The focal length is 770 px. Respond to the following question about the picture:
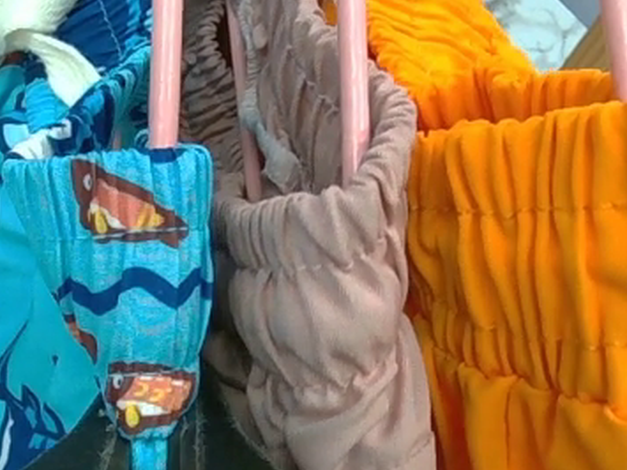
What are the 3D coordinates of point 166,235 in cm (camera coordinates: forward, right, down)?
(10.1, -2.0, 0.0)

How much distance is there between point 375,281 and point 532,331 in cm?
2.6

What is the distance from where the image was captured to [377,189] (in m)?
0.11

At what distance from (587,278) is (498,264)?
0.01 m

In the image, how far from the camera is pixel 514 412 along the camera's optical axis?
120mm

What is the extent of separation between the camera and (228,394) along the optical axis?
12.3 cm

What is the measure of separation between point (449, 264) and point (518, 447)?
30 millimetres

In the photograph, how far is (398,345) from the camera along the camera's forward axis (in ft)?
0.38

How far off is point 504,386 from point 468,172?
3.3 cm

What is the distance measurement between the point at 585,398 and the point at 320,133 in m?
0.06

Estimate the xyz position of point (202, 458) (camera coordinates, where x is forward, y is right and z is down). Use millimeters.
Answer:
(94, -14, 28)

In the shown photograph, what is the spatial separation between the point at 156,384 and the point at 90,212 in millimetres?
25

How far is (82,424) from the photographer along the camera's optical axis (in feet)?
0.34

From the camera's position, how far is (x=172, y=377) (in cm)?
10.2

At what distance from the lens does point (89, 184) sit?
98 mm

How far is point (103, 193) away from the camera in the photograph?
0.322ft

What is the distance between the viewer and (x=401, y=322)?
12.0 centimetres

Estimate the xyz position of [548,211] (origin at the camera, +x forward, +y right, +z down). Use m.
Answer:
(0.112, 0.032, -0.003)
